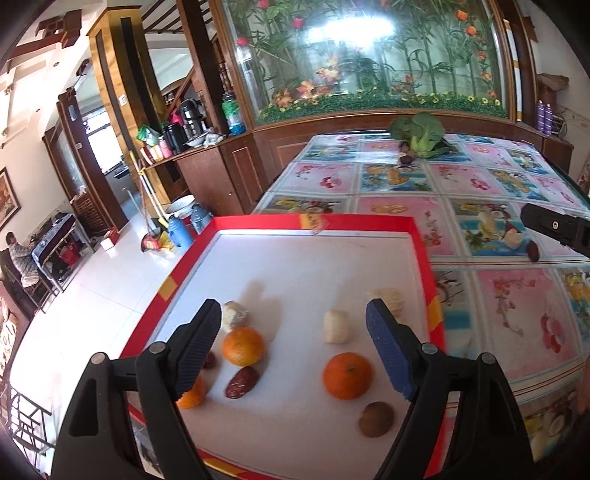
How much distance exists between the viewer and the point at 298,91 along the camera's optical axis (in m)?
1.11

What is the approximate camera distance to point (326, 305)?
0.19 m

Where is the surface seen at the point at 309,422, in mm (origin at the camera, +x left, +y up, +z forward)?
(-11, -116, 114)

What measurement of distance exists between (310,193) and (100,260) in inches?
116.82

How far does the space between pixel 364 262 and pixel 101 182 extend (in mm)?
3557

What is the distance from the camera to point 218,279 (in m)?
0.24

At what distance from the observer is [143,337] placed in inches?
6.79

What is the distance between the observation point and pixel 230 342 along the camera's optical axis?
0.483ft

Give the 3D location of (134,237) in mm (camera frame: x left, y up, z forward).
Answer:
(1881, 66, 2232)

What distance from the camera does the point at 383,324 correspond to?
84mm

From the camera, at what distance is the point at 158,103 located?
1.46m

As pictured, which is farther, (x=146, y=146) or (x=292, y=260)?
(x=146, y=146)

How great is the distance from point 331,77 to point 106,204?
3.20 meters

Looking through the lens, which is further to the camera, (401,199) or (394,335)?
(401,199)

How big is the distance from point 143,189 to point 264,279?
2059 millimetres

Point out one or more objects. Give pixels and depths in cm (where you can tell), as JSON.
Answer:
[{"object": "fuzzy kiwi", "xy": [376, 419], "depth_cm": 9.5}, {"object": "flowery table", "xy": [509, 295]}, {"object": "shallow white tray", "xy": [420, 236]}, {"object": "brown date", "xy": [242, 382], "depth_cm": 13.4}]

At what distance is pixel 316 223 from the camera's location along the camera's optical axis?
0.846ft

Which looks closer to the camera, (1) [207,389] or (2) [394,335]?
(2) [394,335]
